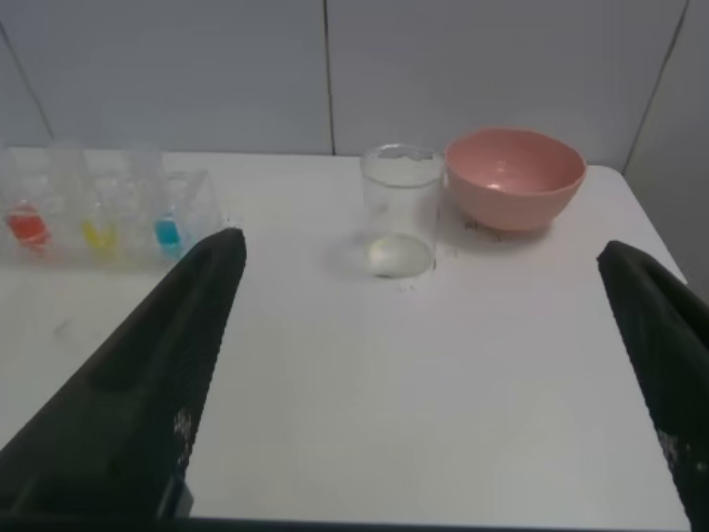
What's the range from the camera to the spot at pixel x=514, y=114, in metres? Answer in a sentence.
The range from the camera to the spot at pixel x=514, y=114 is 0.603m.
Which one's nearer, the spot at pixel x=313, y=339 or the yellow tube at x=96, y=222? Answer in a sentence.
Between the spot at pixel x=313, y=339 and the yellow tube at x=96, y=222, the lens is nearest to the spot at pixel x=313, y=339.
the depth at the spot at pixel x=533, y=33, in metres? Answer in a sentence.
The spot at pixel x=533, y=33 has a depth from the camera of 0.538m.
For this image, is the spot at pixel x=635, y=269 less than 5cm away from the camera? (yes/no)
No.
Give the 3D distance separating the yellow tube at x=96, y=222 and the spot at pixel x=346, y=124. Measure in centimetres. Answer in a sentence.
The distance from the yellow tube at x=96, y=222 to the spot at pixel x=346, y=124 is 32.2cm.
